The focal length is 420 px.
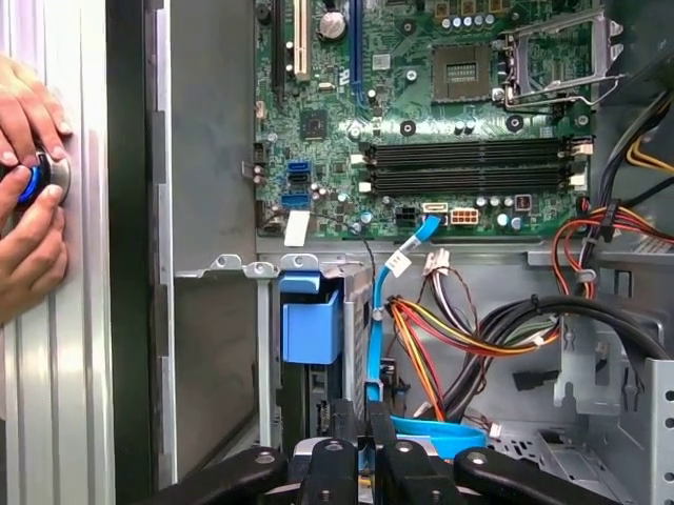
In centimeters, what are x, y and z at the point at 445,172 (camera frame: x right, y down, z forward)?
(7.8, -6.2, 29.9)

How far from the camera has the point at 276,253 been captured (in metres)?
0.339

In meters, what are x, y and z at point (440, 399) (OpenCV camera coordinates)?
(0.062, 0.085, 0.249)

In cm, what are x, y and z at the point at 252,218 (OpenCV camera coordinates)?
(-6.8, -3.2, 33.3)

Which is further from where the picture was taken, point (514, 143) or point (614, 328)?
point (514, 143)

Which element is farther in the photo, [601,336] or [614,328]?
[601,336]

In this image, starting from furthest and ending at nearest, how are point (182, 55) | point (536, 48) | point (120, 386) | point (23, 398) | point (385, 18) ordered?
point (23, 398) > point (385, 18) > point (536, 48) > point (182, 55) > point (120, 386)

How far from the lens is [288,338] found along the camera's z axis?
0.181 meters

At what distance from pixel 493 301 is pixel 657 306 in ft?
0.368

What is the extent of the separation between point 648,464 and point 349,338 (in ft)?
0.404

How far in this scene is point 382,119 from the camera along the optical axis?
310mm

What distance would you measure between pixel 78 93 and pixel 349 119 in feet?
0.860

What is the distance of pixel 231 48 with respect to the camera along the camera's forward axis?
29.6 centimetres

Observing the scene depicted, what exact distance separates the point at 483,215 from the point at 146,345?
23.2 centimetres

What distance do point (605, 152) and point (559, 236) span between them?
0.240 feet

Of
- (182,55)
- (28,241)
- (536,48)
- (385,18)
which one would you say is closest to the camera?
(182,55)

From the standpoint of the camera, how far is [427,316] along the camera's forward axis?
0.841 ft

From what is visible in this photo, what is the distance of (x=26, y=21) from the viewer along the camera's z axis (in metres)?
0.389

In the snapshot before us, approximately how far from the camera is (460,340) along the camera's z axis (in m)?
0.246

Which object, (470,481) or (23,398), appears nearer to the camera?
(470,481)

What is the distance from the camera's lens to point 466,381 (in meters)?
0.256

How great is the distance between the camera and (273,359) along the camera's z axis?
0.192m

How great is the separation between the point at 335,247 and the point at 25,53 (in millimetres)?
354
